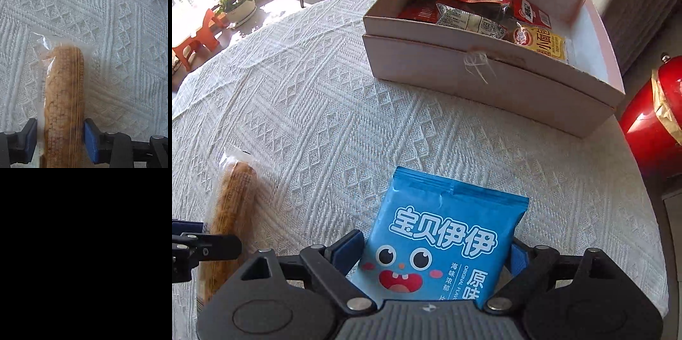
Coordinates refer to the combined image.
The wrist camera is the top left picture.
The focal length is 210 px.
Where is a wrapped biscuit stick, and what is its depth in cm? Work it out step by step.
Pixel: (64, 100)
Opposite edges: (43, 111), (84, 112)
Span in the image = √((84 - 43)² + (112 - 111)²) = 41 px
Real span ≈ 2.9 cm
Distance = focal length × real span / span in the image = 210 × 2.9 / 41 = 14.9 cm
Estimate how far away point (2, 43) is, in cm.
18.1
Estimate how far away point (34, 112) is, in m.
0.176
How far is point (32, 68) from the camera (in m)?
0.182
